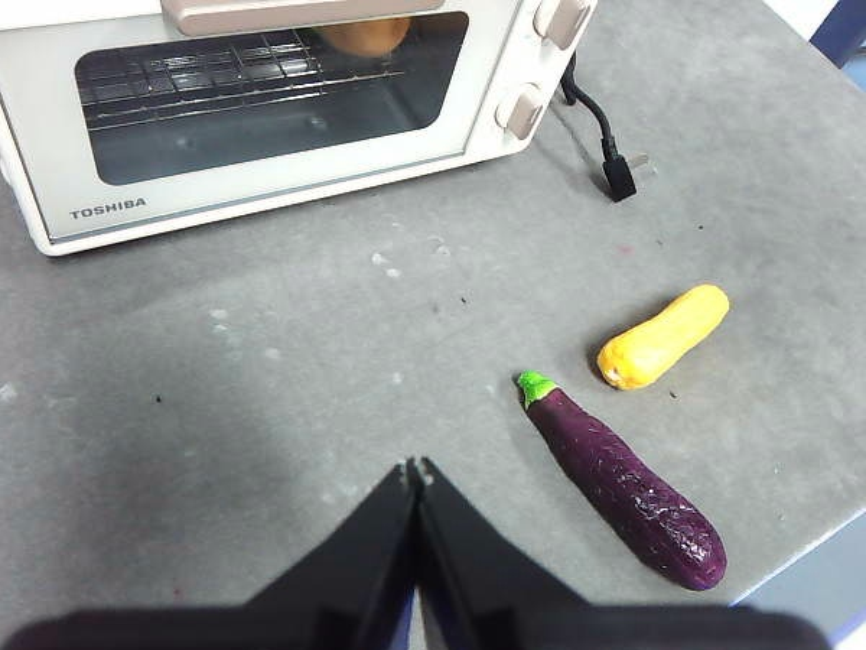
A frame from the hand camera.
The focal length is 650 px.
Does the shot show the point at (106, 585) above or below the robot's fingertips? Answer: below
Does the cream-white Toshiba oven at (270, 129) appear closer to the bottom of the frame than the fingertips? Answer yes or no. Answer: no
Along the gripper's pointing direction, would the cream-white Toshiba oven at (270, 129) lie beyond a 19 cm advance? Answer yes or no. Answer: yes
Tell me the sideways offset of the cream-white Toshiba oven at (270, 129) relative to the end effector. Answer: left 3.5 in
